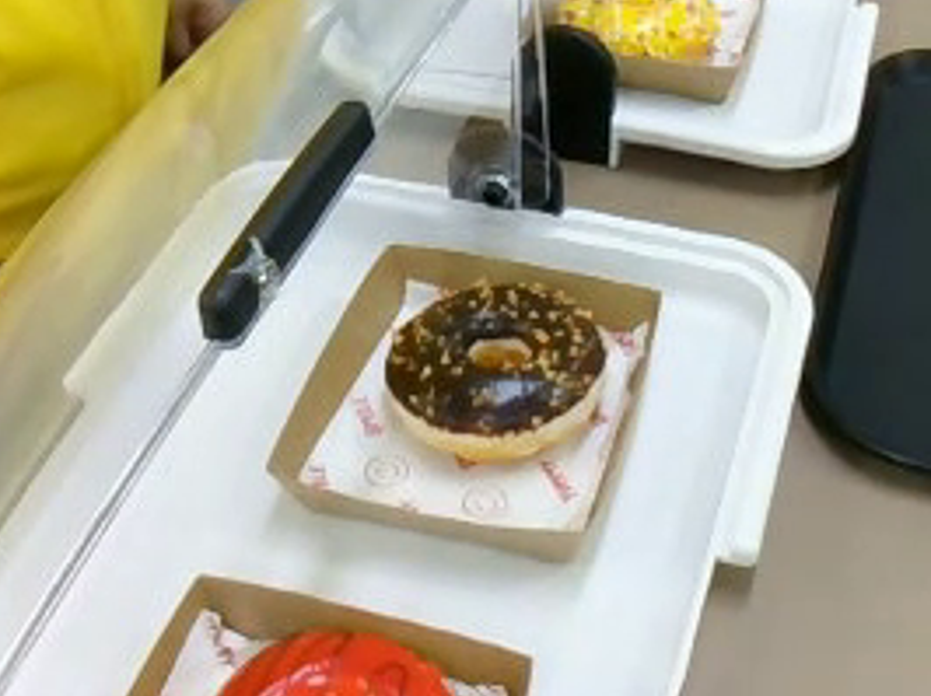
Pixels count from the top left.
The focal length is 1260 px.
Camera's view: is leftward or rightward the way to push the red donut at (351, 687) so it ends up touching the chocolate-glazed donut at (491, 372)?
rightward

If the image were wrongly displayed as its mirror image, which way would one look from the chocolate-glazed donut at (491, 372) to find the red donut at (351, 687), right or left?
right

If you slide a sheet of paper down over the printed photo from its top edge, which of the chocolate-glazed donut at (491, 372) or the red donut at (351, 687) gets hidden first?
the chocolate-glazed donut

